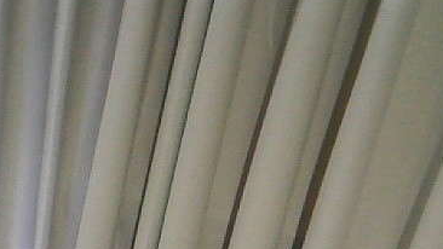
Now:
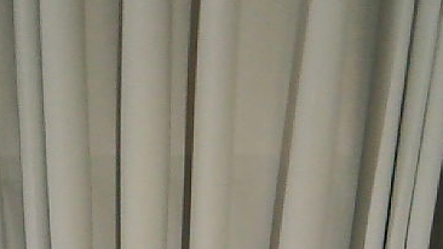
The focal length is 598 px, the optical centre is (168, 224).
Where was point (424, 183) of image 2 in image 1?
out of view
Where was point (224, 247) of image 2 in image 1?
out of view
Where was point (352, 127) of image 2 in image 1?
out of view
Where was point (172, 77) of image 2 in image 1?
[302, 164]
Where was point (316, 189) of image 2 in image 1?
out of view
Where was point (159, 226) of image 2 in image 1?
out of view
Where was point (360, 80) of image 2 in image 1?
out of view
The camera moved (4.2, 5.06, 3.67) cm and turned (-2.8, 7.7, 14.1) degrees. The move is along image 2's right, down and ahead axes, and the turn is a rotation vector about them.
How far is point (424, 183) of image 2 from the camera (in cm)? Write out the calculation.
Match in image 1: out of view, so can't triangulate
Depth by eye ≈ 89.6 cm
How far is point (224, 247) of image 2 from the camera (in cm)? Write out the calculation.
Match in image 1: out of view, so can't triangulate
Depth by eye ≈ 93.8 cm
